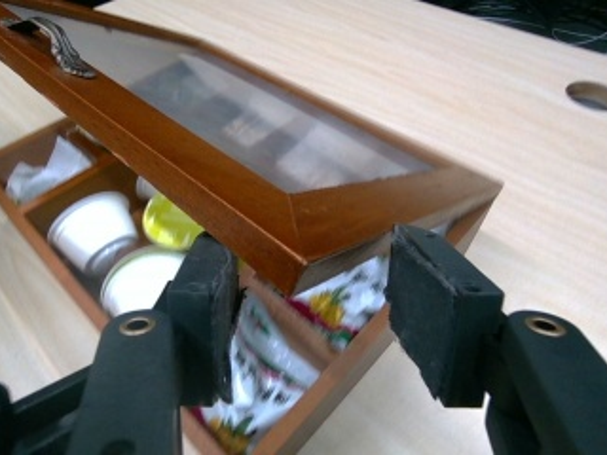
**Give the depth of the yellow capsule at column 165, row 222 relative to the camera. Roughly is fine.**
235 millimetres

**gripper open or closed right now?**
open, fingers apart

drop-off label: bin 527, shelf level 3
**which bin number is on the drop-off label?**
The label says bin 527.

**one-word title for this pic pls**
Storage

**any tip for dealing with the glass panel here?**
go gently, avoid pressing on it

